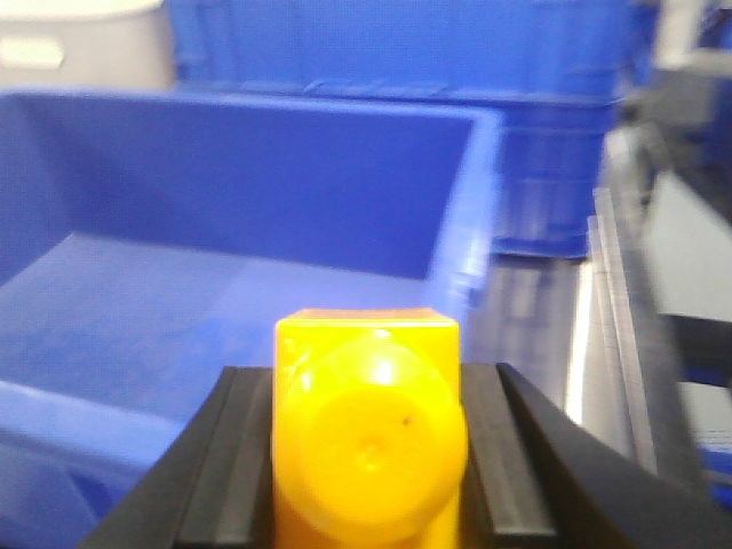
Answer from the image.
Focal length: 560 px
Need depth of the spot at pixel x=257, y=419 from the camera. 9.4 centimeters
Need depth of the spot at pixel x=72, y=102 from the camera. 53.8 centimeters
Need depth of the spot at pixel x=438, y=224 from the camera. 49.7 centimeters
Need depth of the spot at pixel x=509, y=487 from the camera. 8.1 centimeters
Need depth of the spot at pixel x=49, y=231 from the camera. 60.6 centimeters
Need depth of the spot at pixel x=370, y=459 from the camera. 7.8 centimeters
